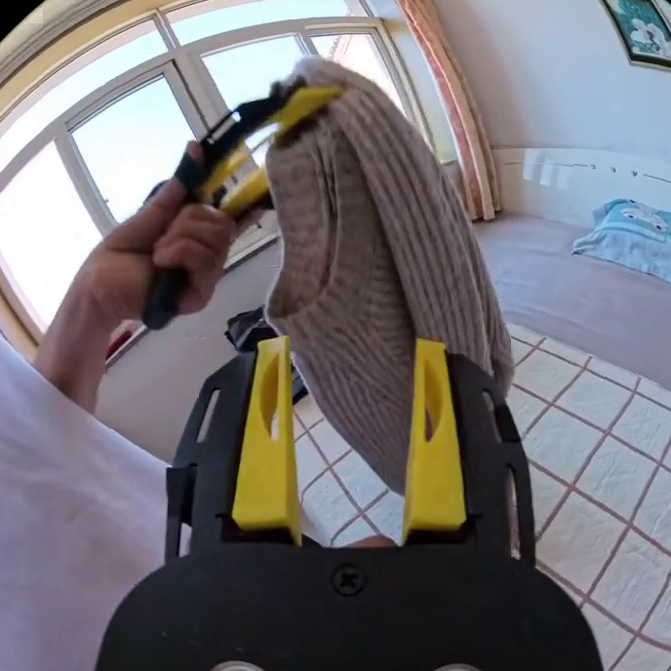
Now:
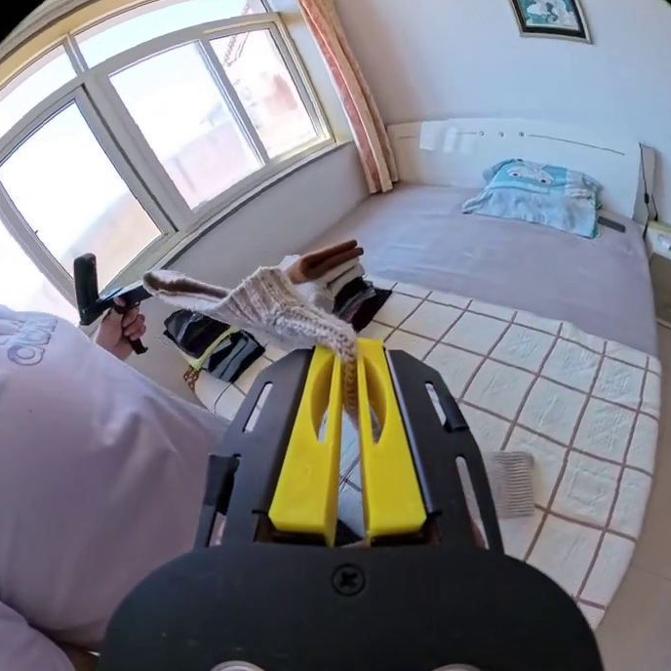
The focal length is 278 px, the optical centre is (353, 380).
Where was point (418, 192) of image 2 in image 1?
[523, 225]
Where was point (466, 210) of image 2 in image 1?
[577, 249]
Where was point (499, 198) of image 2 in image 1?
[614, 241]
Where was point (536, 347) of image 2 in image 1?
[660, 427]
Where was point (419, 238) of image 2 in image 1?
[525, 273]
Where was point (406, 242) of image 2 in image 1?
[509, 275]
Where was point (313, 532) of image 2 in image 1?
on the gripper
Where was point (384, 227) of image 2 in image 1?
[486, 259]
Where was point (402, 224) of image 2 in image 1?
[505, 256]
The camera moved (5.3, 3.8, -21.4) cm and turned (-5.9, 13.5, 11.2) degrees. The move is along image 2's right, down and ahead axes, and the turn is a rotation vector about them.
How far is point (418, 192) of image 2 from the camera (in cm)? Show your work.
Same point in image 1: (523, 225)
Lens distortion: too large to triangulate
Depth: about 187.8 cm
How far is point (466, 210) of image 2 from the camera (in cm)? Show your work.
Same point in image 1: (577, 249)
Lens distortion: too large to triangulate
Depth: about 152.3 cm
